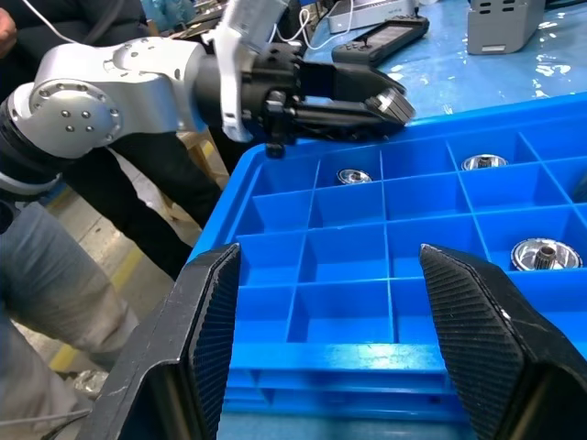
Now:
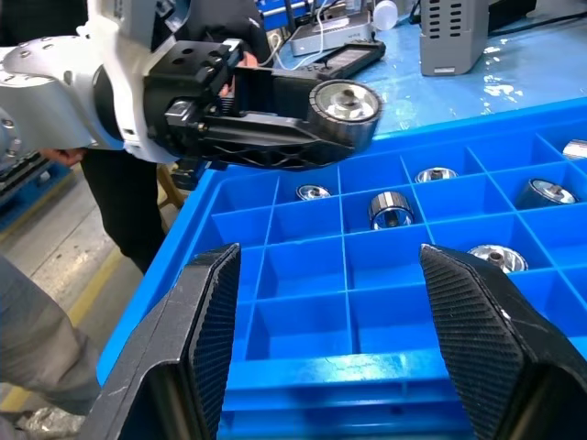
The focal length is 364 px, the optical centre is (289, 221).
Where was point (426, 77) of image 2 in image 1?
[472, 56]
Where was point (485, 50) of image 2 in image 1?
[540, 26]
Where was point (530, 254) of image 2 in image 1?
[585, 250]
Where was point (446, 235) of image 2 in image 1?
[493, 226]
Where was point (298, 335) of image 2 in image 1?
[338, 319]
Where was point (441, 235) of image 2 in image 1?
[488, 226]
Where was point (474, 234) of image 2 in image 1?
[525, 226]
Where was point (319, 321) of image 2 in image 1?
[360, 306]
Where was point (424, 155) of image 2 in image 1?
[471, 141]
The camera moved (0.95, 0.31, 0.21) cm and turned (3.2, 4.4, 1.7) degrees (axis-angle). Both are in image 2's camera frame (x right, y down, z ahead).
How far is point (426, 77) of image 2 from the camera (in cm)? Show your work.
In image 1: (472, 56)
Lens distortion: small
Without the rotation = (472, 56) rotated by (-3.2, -4.4, -1.7) degrees = (430, 80)
Shift in x = 430 - 426 = 4 px, too small to triangulate
Estimated depth ~ 57.0 cm
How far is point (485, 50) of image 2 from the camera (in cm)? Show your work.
In image 1: (540, 26)
Lens distortion: small
Without the rotation = (540, 26) rotated by (-3.2, -4.4, -1.7) degrees = (490, 53)
Shift in x = 490 - 485 = 5 px, too small to triangulate
Estimated depth ~ 60.8 cm
